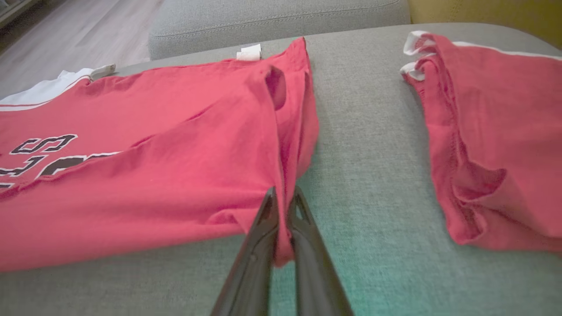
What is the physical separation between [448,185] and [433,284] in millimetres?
57

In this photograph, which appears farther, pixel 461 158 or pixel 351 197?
pixel 351 197

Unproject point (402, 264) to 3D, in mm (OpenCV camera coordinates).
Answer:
(68, 50, 120)

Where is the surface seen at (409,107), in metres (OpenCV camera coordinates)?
(0.107, -0.057, 0.179)

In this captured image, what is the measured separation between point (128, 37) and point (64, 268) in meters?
1.563

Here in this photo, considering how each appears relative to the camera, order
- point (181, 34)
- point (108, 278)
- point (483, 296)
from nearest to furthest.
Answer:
point (483, 296) → point (108, 278) → point (181, 34)

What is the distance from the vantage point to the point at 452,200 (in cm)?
12.5

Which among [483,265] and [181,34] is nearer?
[483,265]

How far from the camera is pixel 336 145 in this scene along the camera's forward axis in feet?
0.537

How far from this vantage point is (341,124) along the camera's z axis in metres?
0.175

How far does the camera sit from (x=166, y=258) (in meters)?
0.133

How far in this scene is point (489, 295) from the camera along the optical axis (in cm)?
10.9

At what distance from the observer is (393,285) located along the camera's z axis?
115 mm

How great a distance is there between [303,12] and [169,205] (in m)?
0.424

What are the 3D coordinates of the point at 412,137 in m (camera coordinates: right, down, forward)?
(0.099, -0.029, 0.162)

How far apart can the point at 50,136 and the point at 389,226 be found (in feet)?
0.984

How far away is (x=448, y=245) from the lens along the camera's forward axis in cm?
12.2

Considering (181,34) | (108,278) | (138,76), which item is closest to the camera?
(108,278)

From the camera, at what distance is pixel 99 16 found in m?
1.483

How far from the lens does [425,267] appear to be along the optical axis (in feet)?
0.387

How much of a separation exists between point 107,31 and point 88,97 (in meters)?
1.614
